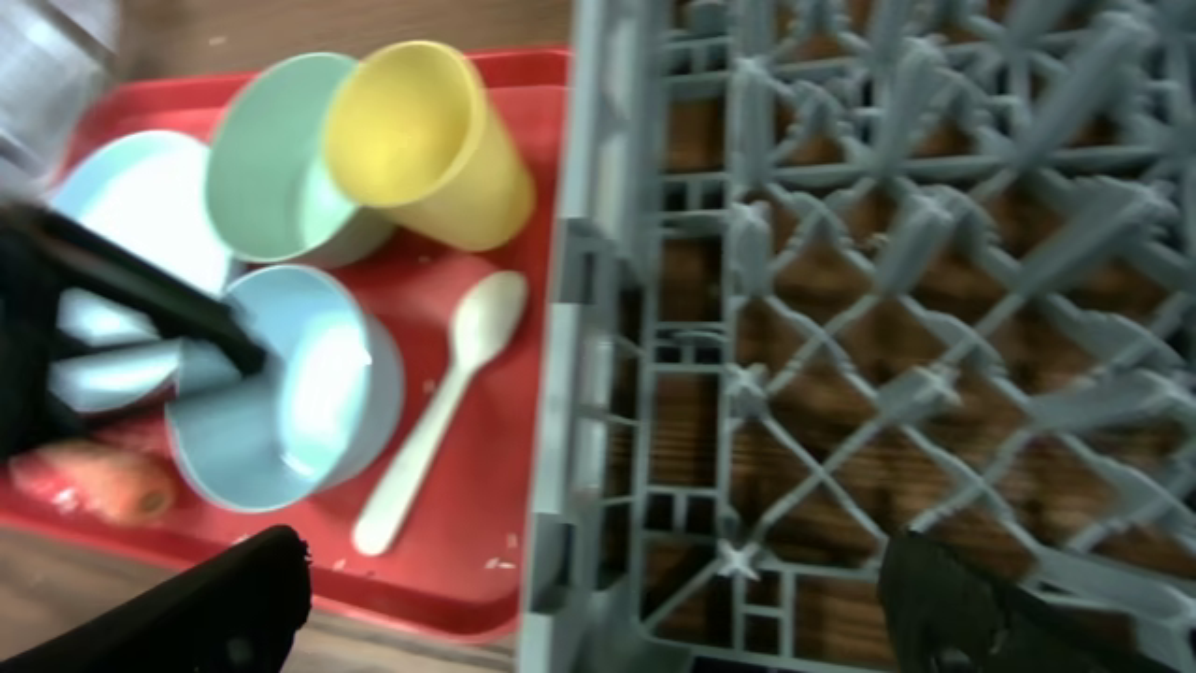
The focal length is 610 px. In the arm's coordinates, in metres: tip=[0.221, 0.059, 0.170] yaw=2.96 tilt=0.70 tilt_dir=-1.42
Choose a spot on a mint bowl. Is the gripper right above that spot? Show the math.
Mint bowl: pixel (281, 159)
Where the gripper would land: (702, 506)
Gap right in the picture ≈ -0.239 m
Gap up in the picture ≈ 0.194 m
Picture right, in the arm's axes = (cos(yaw), sin(yaw)) = (cos(2.96), sin(2.96)) = (-0.984, 0.181)
Picture up, in the arm's axes = (-sin(yaw), cos(yaw)) = (-0.181, -0.984)
Move = gap right × picture right + gap up × picture up = -0.239 × (-0.984, 0.181) + 0.194 × (-0.181, -0.984) = (0.200, -0.234) m
Goal = tip + move = (0.221, 0.059) + (0.200, -0.234) = (0.421, -0.175) m
Length of the move = √(0.200² + (-0.234)²) = 0.308 m
Lined up (within 0.02 m)? 0.308 ≥ 0.02, so no
